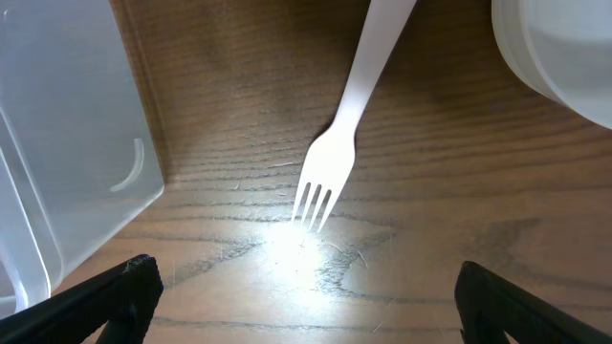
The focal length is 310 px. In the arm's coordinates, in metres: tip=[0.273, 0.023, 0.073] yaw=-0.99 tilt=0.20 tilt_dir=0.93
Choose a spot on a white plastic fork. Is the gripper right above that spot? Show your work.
White plastic fork: pixel (330, 157)
Going straight down, the gripper lands at: (314, 195)
Error right in the image ≈ 0.008 m
Error up in the image ≈ 0.023 m
Image right, in the arm's axes = (cos(yaw), sin(yaw)) = (cos(-0.99), sin(-0.99)) = (0.549, -0.836)
Image up, in the arm's axes = (-sin(yaw), cos(yaw)) = (0.836, 0.549)
Move = error right × image right + error up × image up = 0.008 × (0.549, -0.836) + 0.023 × (0.836, 0.549) = (0.024, 0.006) m
New position = tip + move = (0.273, 0.023) + (0.024, 0.006) = (0.297, 0.029) m
Length of the move = √(0.024² + 0.006²) = 0.025 m
Lined up (within 0.02 m)? 0.025 ≥ 0.02, so no
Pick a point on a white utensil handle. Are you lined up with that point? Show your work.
White utensil handle: pixel (375, 57)
Going straight down, the gripper lands at: (314, 195)
Error right in the image ≈ 0.029 m
Error up in the image ≈ 0.075 m
Image right, in the arm's axes = (cos(yaw), sin(yaw)) = (cos(-0.99), sin(-0.99)) = (0.549, -0.836)
Image up, in the arm's axes = (-sin(yaw), cos(yaw)) = (0.836, 0.549)
Move = error right × image right + error up × image up = 0.029 × (0.549, -0.836) + 0.075 × (0.836, 0.549) = (0.079, 0.017) m
New position = tip + move = (0.273, 0.023) + (0.079, 0.017) = (0.352, 0.040) m
Length of the move = √(0.079² + 0.017²) = 0.081 m
Lined up (within 0.02 m)? 0.081 ≥ 0.02, so no
